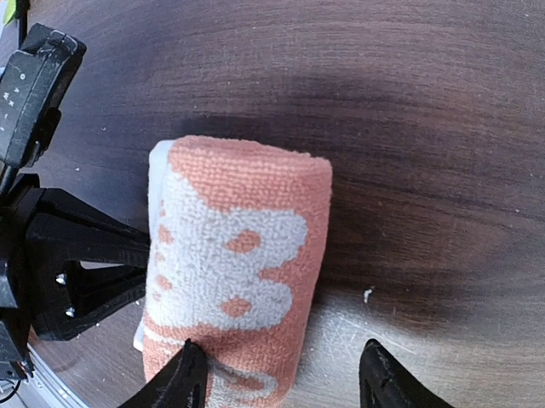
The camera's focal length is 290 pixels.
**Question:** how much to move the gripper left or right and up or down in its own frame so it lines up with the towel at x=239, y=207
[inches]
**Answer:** left 0.5 inches, then up 2.0 inches

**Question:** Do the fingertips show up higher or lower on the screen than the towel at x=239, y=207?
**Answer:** lower

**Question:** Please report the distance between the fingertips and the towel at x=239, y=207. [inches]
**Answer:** roughly 2.2 inches

